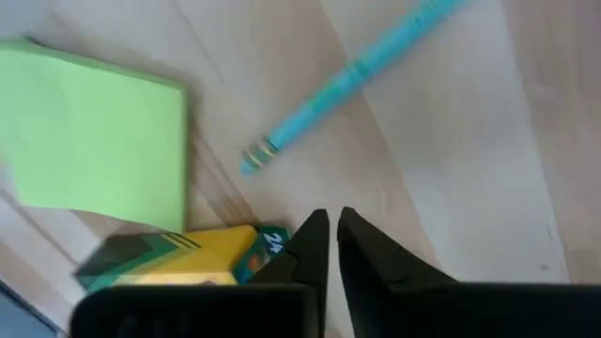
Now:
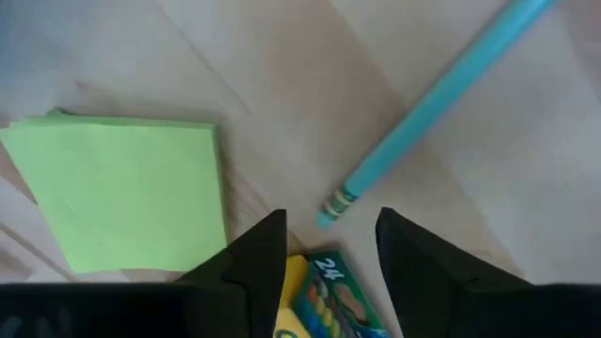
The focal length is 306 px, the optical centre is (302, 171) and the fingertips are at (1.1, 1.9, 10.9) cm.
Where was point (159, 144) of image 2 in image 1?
[126, 94]
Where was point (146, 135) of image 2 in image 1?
[115, 84]
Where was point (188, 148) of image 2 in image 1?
[155, 106]
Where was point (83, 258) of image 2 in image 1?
[34, 192]
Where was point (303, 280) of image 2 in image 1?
[248, 249]
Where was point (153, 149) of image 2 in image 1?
[120, 99]
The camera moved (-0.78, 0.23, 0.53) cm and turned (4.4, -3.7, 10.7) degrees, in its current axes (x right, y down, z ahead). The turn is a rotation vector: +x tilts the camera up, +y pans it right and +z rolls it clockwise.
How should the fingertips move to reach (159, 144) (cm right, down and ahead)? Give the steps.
Match in image 1: (126, 94)
Lens distortion: small, but there's too little parallax to triangulate reliably
Estimated depth ≈ 11.0 cm
Right of the camera = (x − centre x) × depth / focal length = (159 − 302) × 11.0 / 306 = -5.1 cm
Down from the camera = (y − centre y) × depth / focal length = (144 − 171) × 11.0 / 306 = -1.0 cm
Offset = (right, down, depth) − fingertips = (-5.1, -1.0, 11.0) − (1.1, 1.9, 10.9) = (-6.2, -2.9, 0.1) cm
Between the fingers? no
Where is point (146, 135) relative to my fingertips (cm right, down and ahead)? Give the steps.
Match in image 1: (115, 84)
Lens distortion: small
Without the rotation = (115, 84) rotated by (-4.4, 3.7, -10.7) degrees = (133, 144)
Parallax in x = 133 − 146 = -13 px
Pixels from centre = 133 − 302 = -169 px
Depth = (focal length × move right − pixels from centre × move ahead) / parallax = (306 × (-0.78) − (-169) × 0.53) / (-13) = (-238.68 − (-89.57)) / (-13) = -149.11 / (-13) = 11.5 cm
Right of the camera = (x − centre x) × depth / focal length = (146 − 302) × 11.5 / 306 = -5.9 cm
Down from the camera = (y − centre y) × depth / focal length = (135 − 171) × 11.5 / 306 = -1.4 cm
Offset = (right, down, depth) − fingertips = (-5.9, -1.4, 11.5) − (1.1, 1.9, 10.9) = (-7.0, -3.3, 0.6) cm
Between the fingers? no
